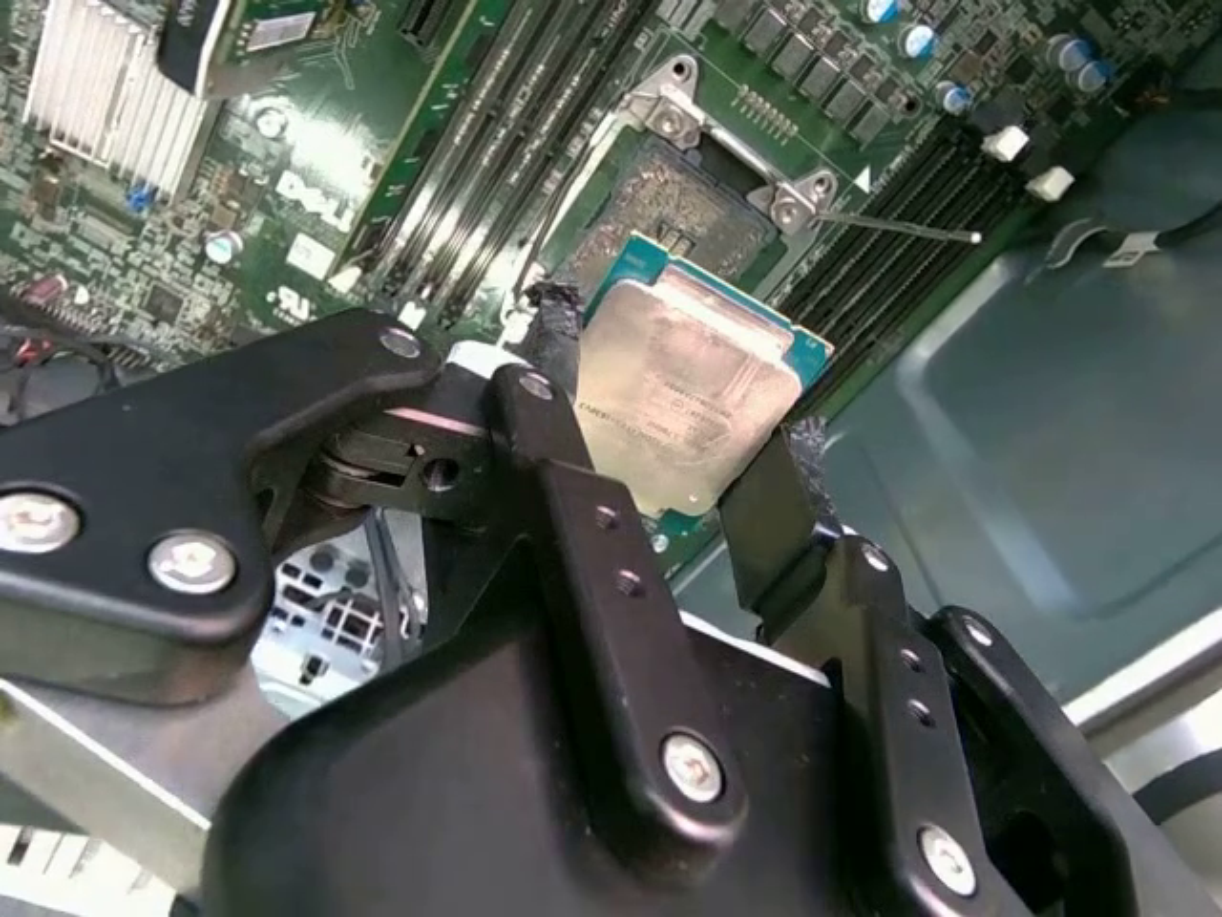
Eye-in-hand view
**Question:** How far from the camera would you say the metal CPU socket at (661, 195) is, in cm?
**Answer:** 24 cm

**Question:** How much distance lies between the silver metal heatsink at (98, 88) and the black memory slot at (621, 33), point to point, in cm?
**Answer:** 15 cm

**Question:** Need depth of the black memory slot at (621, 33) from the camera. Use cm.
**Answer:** 21 cm

